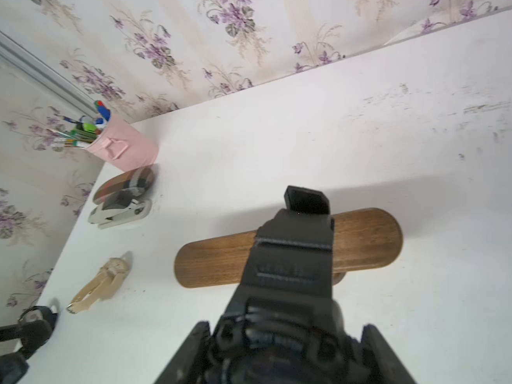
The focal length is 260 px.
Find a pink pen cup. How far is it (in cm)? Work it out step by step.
Pixel: (121, 146)
Opposite edges: (112, 164), (137, 131)
Apparent span = √((137 - 112)² + (164 - 131)²) = 41 px
Real span ≈ 8.3 cm
Distance = focal length × real span / apparent span = 260 × 8.3 / 41 = 52.6 cm
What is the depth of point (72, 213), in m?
0.697
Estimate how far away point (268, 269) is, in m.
0.087
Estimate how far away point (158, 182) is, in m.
0.557
